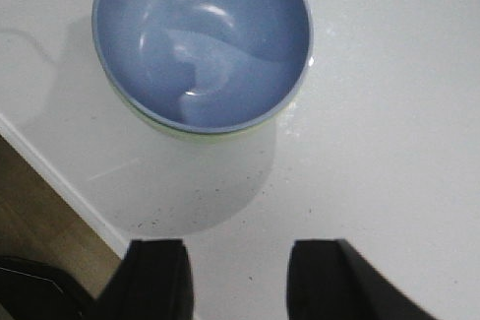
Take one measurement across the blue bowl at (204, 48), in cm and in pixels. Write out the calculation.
Actual size ≈ 13.4 cm
Edge pixels: (93, 23), (309, 39)
Apparent size = √((309 − 93)² + (39 − 23)²) = 217 px
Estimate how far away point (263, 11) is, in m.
0.339
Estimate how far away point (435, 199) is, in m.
0.343
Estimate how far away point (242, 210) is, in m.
0.332
